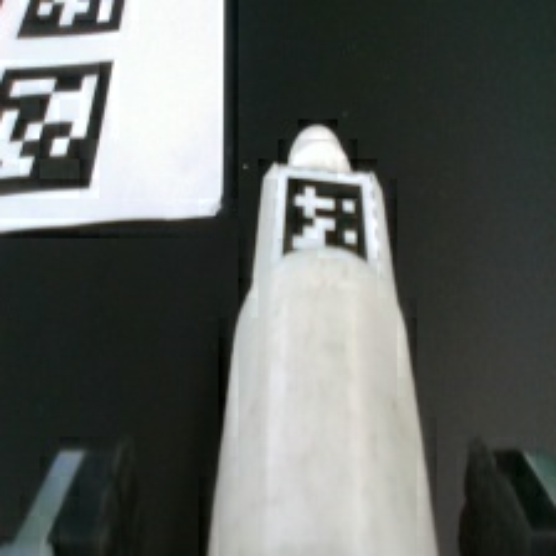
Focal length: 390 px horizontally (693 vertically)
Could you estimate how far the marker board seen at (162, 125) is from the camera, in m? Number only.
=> 0.161
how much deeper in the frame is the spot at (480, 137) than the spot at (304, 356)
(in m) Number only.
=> 0.092
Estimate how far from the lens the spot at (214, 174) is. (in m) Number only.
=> 0.151
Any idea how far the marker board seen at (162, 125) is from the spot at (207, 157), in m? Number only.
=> 0.022
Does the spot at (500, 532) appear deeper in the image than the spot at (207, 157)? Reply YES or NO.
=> NO.
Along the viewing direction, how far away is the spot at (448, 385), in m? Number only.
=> 0.118
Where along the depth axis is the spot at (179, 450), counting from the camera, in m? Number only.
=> 0.109
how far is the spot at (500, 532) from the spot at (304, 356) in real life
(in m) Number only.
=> 0.040
